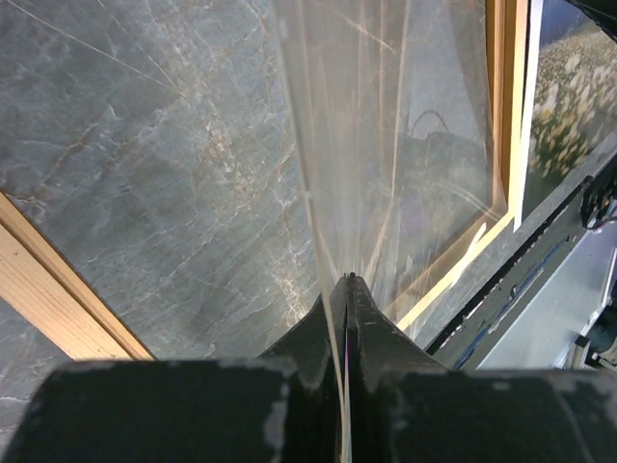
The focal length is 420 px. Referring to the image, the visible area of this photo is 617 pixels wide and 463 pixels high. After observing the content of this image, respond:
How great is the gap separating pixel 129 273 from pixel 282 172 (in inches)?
3.47

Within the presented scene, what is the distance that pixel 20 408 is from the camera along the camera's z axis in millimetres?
187

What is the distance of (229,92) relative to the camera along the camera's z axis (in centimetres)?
19.1

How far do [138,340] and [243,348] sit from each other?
65mm

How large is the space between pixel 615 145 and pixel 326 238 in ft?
1.824

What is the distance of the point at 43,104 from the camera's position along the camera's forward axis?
0.152 m

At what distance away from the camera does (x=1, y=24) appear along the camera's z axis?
139mm

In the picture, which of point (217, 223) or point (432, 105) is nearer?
point (217, 223)

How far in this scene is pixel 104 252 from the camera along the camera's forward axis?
0.184m

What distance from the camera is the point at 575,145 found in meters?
0.459

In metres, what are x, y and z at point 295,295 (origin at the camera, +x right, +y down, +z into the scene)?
(-0.007, 0.040, 0.266)

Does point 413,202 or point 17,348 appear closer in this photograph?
point 17,348

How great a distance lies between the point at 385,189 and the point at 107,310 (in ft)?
0.588

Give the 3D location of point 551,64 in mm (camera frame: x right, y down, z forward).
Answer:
(215, -148, 346)

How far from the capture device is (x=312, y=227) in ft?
0.793

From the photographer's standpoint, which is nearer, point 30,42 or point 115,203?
point 30,42

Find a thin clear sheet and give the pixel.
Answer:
[351,145]

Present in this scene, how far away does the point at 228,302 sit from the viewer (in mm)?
235
